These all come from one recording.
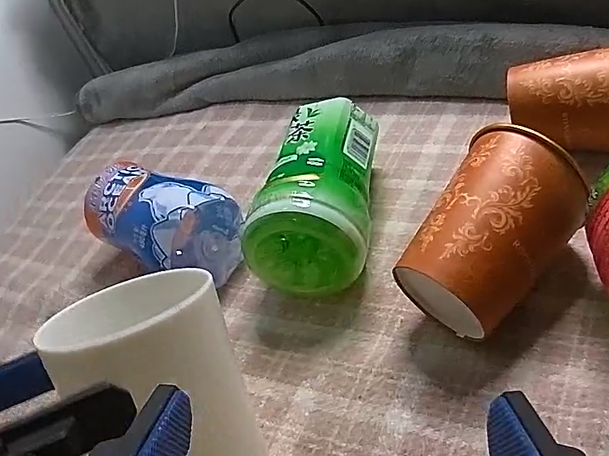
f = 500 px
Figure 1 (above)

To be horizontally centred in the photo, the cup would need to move left.
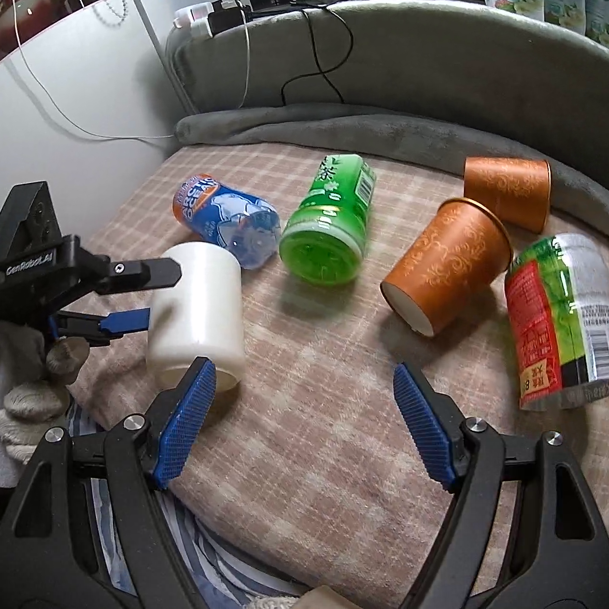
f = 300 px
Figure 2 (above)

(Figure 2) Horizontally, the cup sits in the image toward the right.
